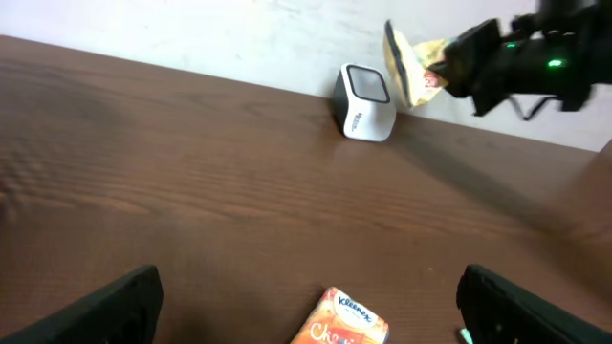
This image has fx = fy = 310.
alignment move for the yellow pouch at (411, 62)? Roughly is fine.
=> Right by 0.13 metres; up by 0.03 metres
Given the gripper's current pointing direction, how far ahead of the fingertips is the white scanner at (364, 103)? Roughly is fine.
=> Approx. 0.41 metres
pointing line of jaws within 0.041 metres of the white scanner at (364, 103)
=> No
If the hand keeps moving straight where it points, how far until the fingertips are level with the yellow pouch at (411, 62)? Roughly is fine.
=> Approx. 0.34 metres
